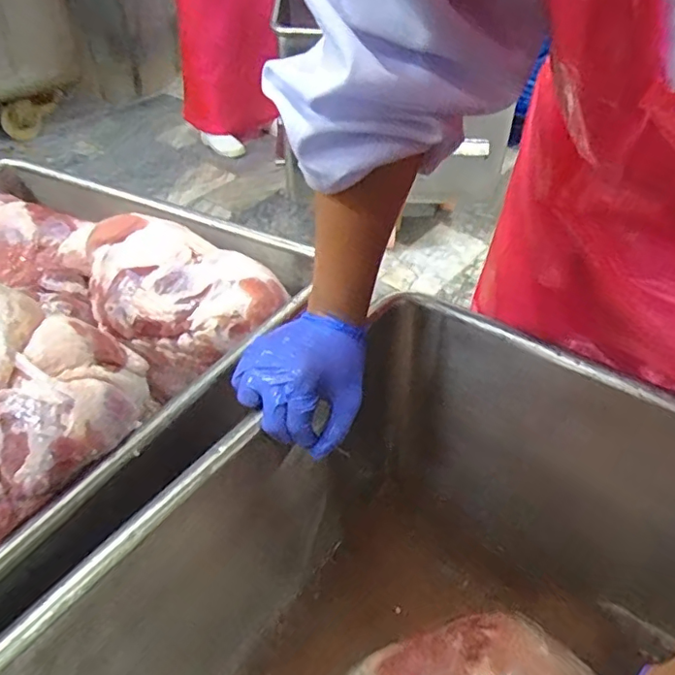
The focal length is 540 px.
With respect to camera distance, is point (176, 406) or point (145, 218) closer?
point (176, 406)

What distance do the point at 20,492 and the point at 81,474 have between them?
1.84 inches

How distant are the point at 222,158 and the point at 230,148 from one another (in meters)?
0.050

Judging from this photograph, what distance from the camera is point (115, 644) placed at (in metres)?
0.404

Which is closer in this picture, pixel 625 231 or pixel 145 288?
pixel 625 231

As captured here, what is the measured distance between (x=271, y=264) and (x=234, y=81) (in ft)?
5.191

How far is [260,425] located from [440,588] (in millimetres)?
411

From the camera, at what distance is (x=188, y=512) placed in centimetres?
41.0

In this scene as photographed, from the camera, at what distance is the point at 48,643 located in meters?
0.339

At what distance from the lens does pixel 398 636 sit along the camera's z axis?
0.671m

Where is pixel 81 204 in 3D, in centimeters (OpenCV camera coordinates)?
(-38.7, -20.2, 82.3)

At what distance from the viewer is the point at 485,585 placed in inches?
27.60

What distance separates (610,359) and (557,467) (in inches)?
11.47

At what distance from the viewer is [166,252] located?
691 mm

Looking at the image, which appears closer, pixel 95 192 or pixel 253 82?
pixel 95 192

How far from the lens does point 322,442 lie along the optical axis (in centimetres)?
46.3

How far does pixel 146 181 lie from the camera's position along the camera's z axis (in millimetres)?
2116

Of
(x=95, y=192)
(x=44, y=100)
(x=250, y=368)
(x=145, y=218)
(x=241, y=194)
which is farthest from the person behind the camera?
(x=44, y=100)

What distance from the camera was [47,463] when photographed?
14.20 inches

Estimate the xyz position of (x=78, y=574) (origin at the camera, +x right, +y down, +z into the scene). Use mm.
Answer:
(-168, 153, 352)

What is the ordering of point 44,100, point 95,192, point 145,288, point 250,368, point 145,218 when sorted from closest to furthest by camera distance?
point 250,368, point 145,288, point 145,218, point 95,192, point 44,100

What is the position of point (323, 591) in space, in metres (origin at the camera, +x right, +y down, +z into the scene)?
(-0.018, 0.320, 0.686)

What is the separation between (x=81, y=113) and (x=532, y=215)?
2.445 m
